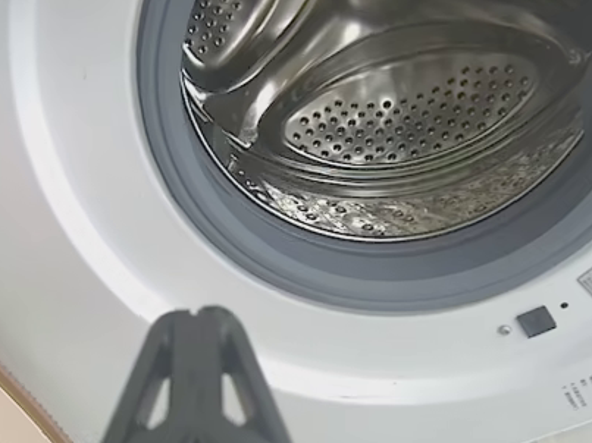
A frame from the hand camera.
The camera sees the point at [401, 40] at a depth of 32.1 inches.
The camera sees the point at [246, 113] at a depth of 33.9 inches.
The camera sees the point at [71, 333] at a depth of 22.3 inches.
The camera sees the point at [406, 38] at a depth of 32.1 inches.
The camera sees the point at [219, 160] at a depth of 21.0 inches.
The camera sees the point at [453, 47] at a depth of 31.9 inches.
